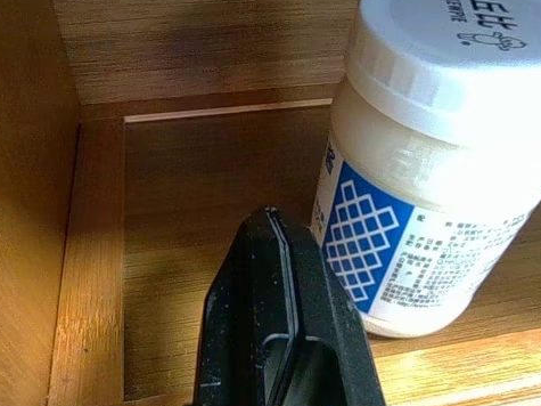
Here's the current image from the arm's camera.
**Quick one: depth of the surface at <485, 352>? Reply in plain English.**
Somewhere near 15.7 cm.

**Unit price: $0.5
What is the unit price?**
0.5 dollars

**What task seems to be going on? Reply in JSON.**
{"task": "reaching for or placing a jar in a wooden compartment"}

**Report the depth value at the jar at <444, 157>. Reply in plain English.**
Looks like 10.7 cm.

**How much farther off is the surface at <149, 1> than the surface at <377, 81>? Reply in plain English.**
The surface at <149, 1> is farther by 12.8 cm.

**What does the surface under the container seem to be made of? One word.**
Wood

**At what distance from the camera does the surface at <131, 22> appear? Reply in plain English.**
The surface at <131, 22> sits about 23.7 cm away.

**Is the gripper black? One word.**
Yes

